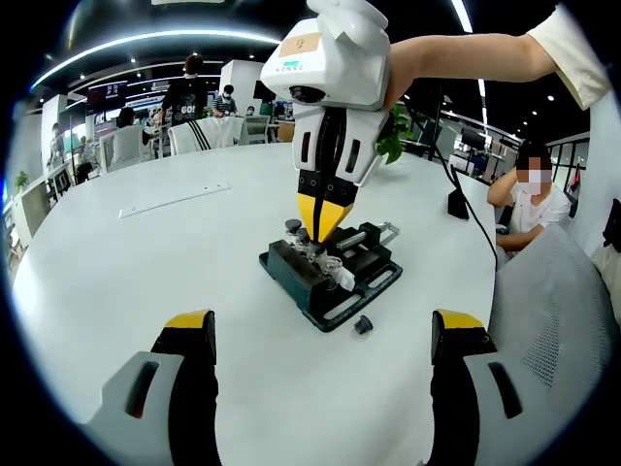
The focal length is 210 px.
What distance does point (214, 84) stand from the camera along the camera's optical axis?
4497mm

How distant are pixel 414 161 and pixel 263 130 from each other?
2430 millimetres

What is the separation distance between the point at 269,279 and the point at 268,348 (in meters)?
0.093

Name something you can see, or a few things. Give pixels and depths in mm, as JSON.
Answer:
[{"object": "stopper", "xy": [364, 325], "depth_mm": 180}, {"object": "vise", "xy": [336, 282], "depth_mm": 203}]

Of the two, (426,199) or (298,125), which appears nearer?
(298,125)

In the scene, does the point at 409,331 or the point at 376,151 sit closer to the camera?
the point at 376,151

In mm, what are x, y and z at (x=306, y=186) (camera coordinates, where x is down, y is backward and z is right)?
(-36, -185, -12)

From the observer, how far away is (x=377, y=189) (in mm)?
592

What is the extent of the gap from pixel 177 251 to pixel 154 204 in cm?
22.4

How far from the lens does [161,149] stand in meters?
1.621

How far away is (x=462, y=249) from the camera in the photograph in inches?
13.74

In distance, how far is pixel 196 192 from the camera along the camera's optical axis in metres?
0.432

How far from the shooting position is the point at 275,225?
0.347 meters

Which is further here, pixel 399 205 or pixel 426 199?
pixel 426 199

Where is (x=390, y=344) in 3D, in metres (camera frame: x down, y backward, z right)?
(0.119, -0.172, 0.072)

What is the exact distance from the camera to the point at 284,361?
0.149 m

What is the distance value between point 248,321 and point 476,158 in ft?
18.075

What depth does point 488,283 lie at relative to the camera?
0.837 ft
